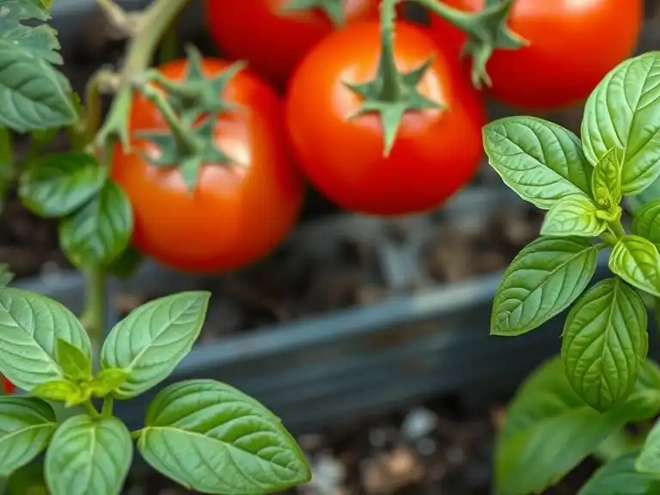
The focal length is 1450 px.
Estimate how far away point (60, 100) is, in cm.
41.6
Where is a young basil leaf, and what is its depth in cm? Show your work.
Pixel: (220, 441)
Opposite edges: (146, 417), (309, 473)
Apparent size = √((309 - 146)² + (473 - 417)²) = 172 px
True size ≈ 4.5 cm
Distance from the camera = focal length × true size / apparent size = 1450 × 4.5 / 172 = 37.9 cm
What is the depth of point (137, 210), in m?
0.475
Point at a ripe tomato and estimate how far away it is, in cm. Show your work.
Pixel: (221, 189)
Opposite edges: (168, 265), (268, 87)
Apparent size = √((268 - 168)² + (265 - 87)²) = 204 px
True size ≈ 6.8 cm
Distance from the camera = focal length × true size / apparent size = 1450 × 6.8 / 204 = 48.3 cm
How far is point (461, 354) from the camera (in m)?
0.567
